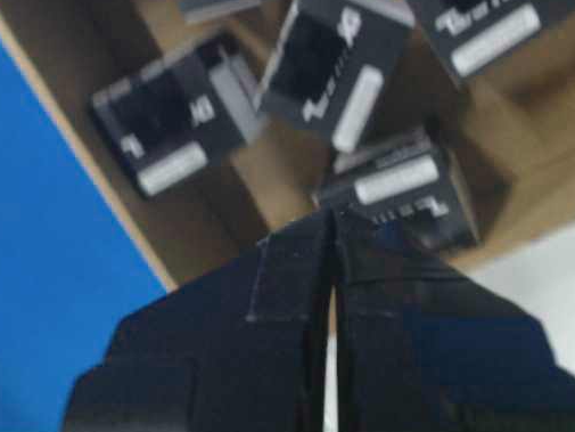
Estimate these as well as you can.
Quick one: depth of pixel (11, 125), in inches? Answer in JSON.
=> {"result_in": 15.5}
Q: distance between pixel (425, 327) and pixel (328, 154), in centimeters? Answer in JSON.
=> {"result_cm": 28.4}
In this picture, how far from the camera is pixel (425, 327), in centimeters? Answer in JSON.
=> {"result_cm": 8.7}
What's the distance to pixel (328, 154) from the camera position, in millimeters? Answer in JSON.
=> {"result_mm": 368}
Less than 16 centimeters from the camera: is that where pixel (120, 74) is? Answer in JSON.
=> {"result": false}
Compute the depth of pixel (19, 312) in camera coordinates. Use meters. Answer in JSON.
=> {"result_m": 0.434}
